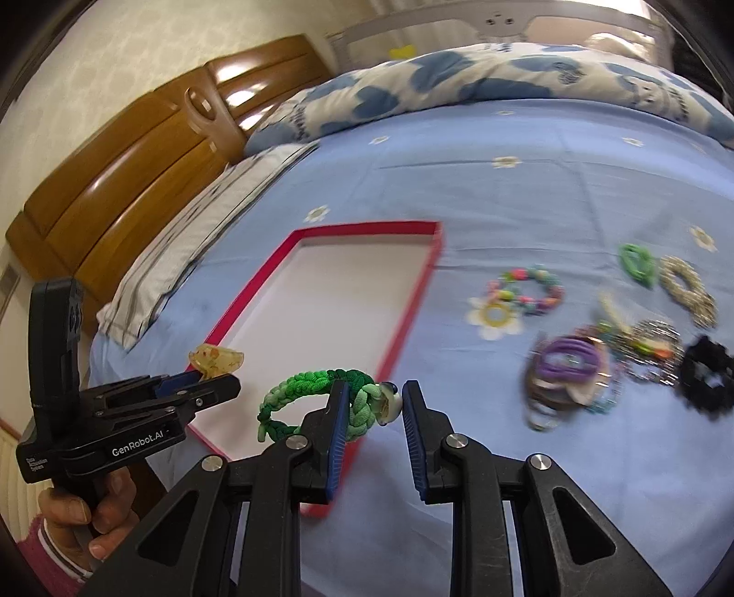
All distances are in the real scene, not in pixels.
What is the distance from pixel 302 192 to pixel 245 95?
89.7 centimetres

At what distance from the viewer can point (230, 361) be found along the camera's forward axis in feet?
0.663

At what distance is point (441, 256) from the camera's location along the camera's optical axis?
0.926 ft

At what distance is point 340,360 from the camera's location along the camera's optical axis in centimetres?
23.8

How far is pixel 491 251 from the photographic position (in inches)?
10.29

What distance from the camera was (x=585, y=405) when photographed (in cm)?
14.3

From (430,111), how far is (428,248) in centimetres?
62.6

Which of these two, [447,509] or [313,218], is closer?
[447,509]

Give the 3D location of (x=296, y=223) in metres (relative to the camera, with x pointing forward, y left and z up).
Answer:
(0.446, 0.130, 0.154)

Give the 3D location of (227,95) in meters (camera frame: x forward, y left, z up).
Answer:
(0.801, 0.617, 0.927)

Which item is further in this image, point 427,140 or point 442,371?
point 427,140

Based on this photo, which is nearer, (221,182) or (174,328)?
(174,328)

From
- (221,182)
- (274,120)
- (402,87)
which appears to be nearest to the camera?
(402,87)

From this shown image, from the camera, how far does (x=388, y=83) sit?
2.077 ft

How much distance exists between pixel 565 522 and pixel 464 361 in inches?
6.19

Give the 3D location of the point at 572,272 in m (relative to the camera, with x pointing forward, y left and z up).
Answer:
(0.211, -0.183, 0.040)

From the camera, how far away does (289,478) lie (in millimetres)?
61

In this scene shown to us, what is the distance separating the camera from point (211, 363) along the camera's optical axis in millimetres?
189

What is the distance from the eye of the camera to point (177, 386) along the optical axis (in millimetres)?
178

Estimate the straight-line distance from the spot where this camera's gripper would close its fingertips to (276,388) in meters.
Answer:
0.060

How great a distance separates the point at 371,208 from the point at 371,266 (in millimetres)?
131

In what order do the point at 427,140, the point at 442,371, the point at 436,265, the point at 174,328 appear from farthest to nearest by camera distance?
the point at 427,140 → the point at 174,328 → the point at 436,265 → the point at 442,371

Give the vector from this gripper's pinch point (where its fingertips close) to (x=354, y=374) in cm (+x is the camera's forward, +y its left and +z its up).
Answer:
(0.7, 1.0, 0.8)

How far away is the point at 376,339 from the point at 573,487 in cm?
19.9

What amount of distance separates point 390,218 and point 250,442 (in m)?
0.307

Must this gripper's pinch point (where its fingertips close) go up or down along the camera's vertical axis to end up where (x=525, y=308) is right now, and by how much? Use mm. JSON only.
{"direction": "up", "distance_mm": 42}

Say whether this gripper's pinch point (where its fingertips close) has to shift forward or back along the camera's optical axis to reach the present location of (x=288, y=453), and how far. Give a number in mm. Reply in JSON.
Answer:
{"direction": "back", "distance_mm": 60}
